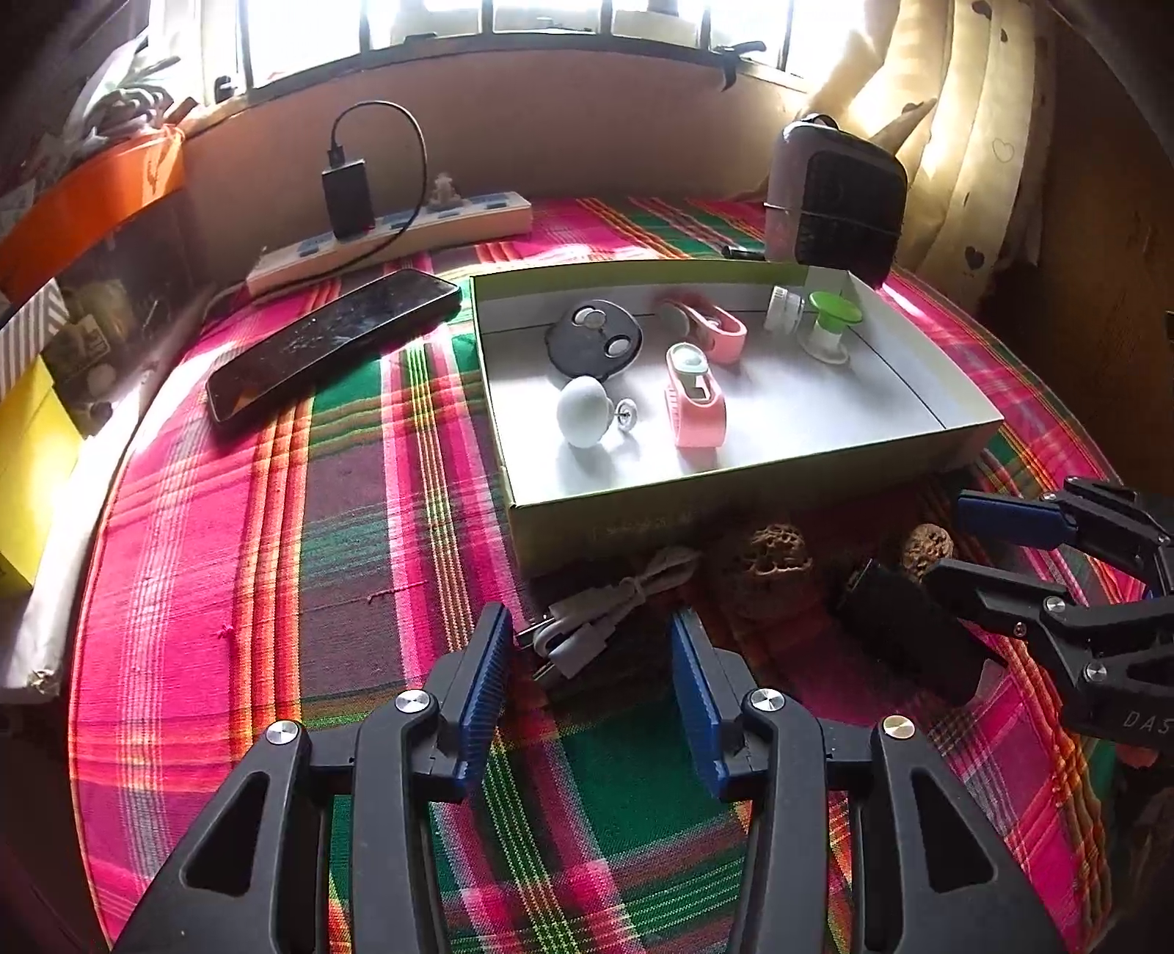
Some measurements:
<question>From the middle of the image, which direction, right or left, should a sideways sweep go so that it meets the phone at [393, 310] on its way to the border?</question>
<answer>left</answer>
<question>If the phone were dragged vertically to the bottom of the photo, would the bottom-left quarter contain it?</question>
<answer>yes</answer>
